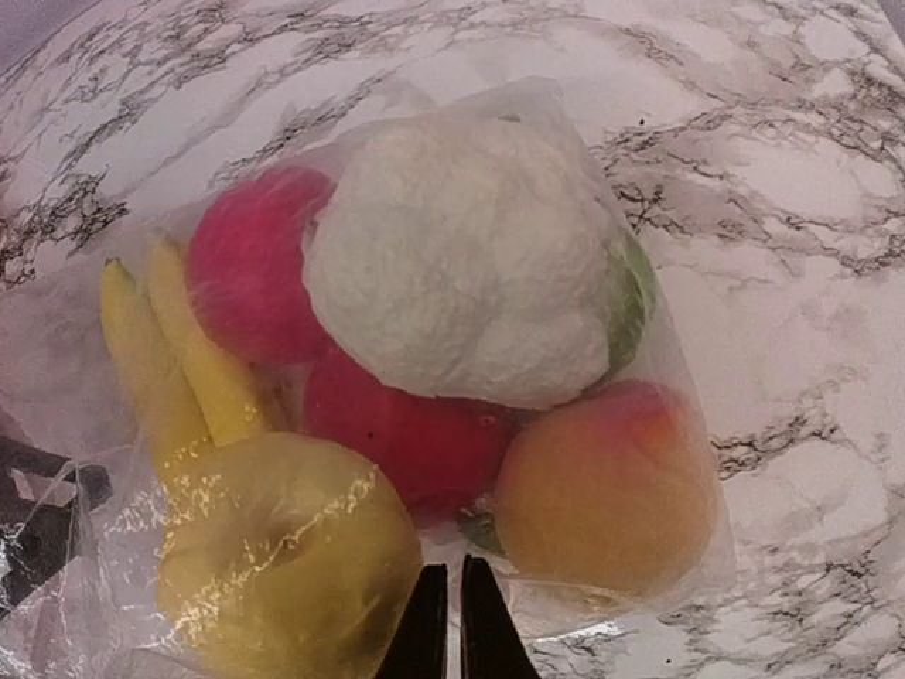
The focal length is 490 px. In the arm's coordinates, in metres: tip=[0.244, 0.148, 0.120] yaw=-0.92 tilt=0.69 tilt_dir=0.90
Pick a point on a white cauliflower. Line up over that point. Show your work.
White cauliflower: pixel (460, 276)
Spot straight below the gripper: (499, 504)
Error right in the picture ≈ 0.000 m
Error up in the picture ≈ 0.071 m
Picture right, in the arm's axes = (cos(yaw), sin(yaw)) = (cos(-0.92), sin(-0.92)) = (0.606, -0.796)
Picture up, in the arm's axes = (-sin(yaw), cos(yaw)) = (0.796, 0.606)
Move = error right * picture right + error up * picture up = 0.000 * (0.606, -0.796) + 0.071 * (0.796, 0.606) = (0.057, 0.043) m
Goal = tip + move = (0.244, 0.148) + (0.057, 0.043) = (0.301, 0.191) m
Distance to move = sqrt(0.057^2 + 0.043^2) = 0.071 m
Lined up before the move (within 0.02 m)? 0.071 >= 0.02, so no
